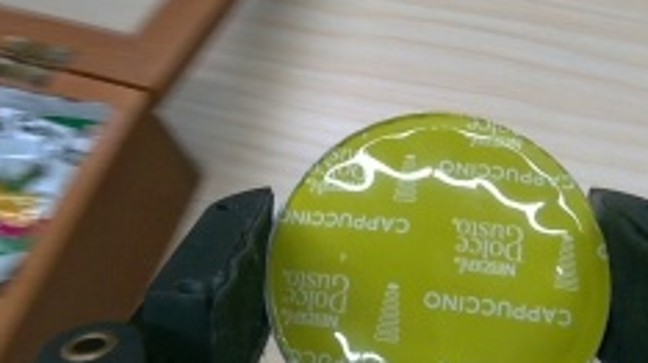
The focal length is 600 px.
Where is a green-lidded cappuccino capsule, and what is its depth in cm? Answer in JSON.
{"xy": [438, 272], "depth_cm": 8.6}
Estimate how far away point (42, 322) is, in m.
0.15
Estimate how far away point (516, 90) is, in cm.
21.7
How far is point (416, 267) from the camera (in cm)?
8.6
